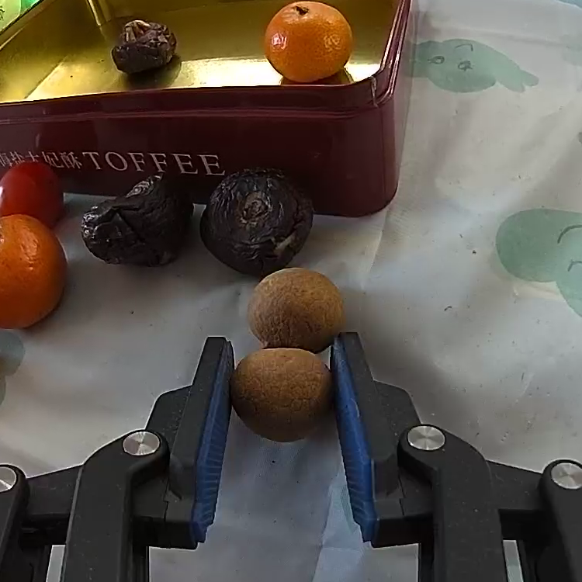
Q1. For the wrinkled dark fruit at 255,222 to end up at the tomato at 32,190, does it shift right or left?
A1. left

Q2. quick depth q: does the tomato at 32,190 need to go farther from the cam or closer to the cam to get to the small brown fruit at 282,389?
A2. closer

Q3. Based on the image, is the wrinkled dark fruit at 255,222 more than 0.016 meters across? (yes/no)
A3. yes

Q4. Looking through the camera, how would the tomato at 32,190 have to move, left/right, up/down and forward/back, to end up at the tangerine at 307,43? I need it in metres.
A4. 0.111 meters right, 0.065 meters up and 0.024 meters forward

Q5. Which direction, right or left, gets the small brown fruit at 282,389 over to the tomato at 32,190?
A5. left

